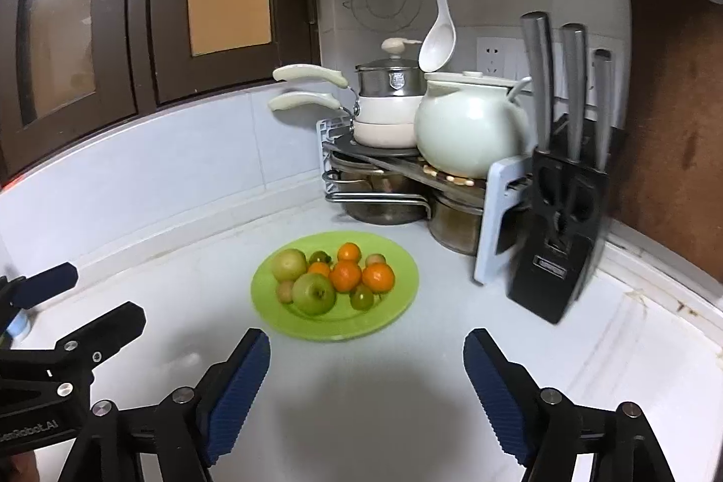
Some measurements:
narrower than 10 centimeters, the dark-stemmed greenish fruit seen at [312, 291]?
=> yep
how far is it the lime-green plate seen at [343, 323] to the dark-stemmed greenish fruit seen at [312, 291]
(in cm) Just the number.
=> 5.0
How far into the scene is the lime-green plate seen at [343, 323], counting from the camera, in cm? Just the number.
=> 34.1
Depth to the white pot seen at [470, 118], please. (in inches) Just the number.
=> 12.6
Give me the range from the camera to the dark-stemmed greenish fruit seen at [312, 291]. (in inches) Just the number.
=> 13.7
